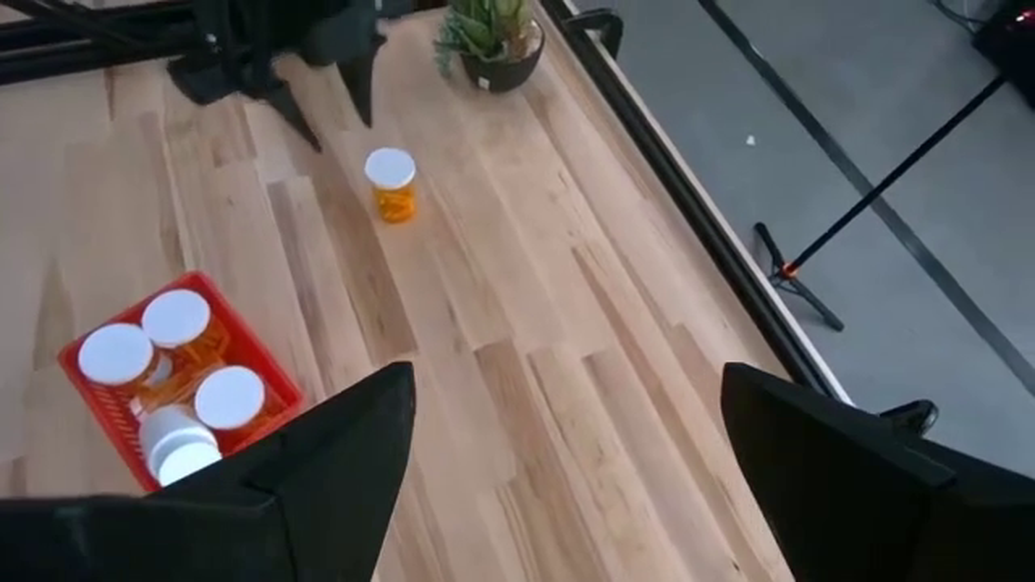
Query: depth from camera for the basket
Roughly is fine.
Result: 0.37 meters
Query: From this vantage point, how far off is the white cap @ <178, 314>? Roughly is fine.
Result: 0.36 meters
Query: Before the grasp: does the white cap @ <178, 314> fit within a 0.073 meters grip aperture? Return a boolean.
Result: true
